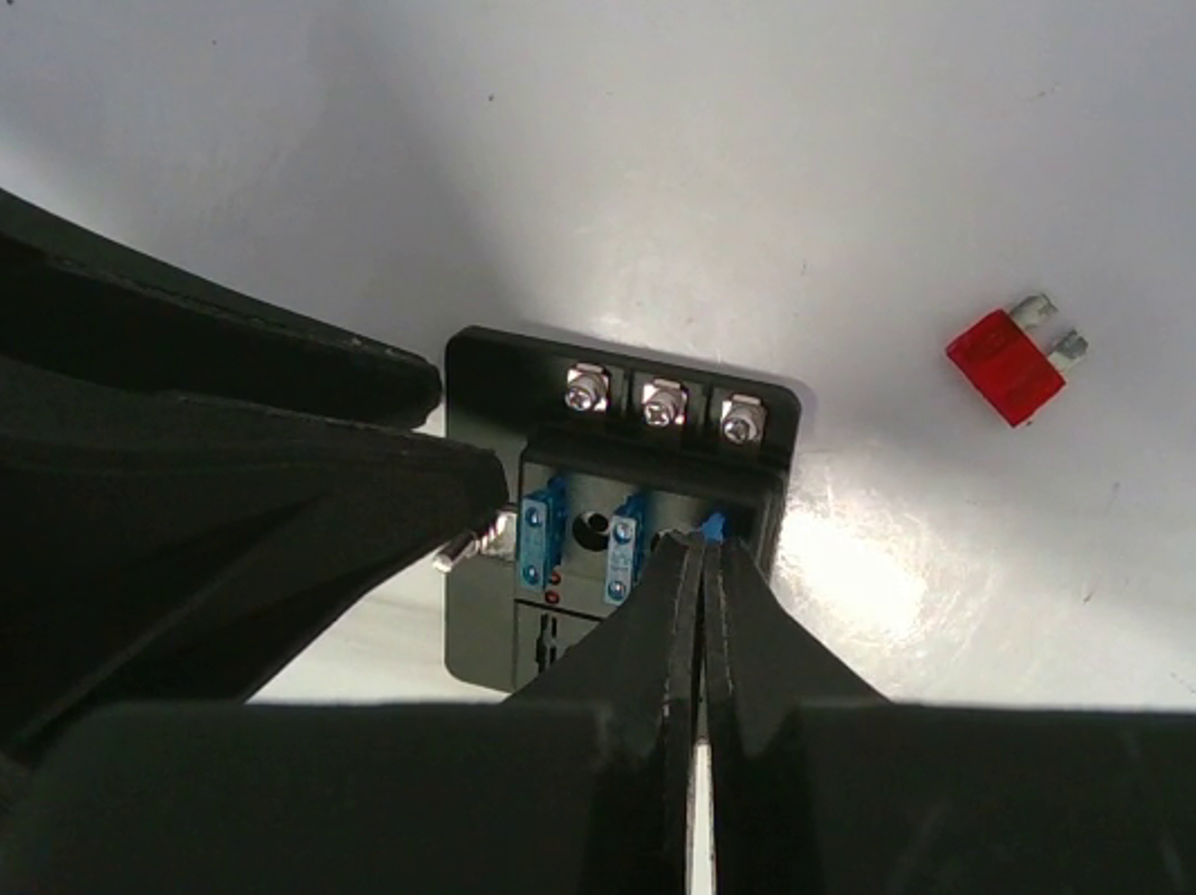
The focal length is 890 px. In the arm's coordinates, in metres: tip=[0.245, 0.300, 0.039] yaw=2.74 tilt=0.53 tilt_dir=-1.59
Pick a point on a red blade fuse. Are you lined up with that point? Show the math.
Red blade fuse: pixel (1015, 375)
Where the gripper would land: (705, 517)
Gap right in the picture ≈ 0.052 m
Gap up in the picture ≈ 0.026 m
Picture right, in the arm's axes = (cos(yaw), sin(yaw)) = (cos(2.74), sin(2.74)) = (-0.920, 0.391)
Picture up, in the arm's axes = (-sin(yaw), cos(yaw)) = (-0.391, -0.920)
Move = gap right × picture right + gap up × picture up = 0.052 × (-0.920, 0.391) + 0.026 × (-0.391, -0.920) = (-0.058, -0.004) m
New position = tip + move = (0.245, 0.300) + (-0.058, -0.004) = (0.187, 0.296) m
Length of the move = √((-0.058)² + (-0.004)²) = 0.058 m
Lined up (within 0.02 m)? 0.058 ≥ 0.02, so no
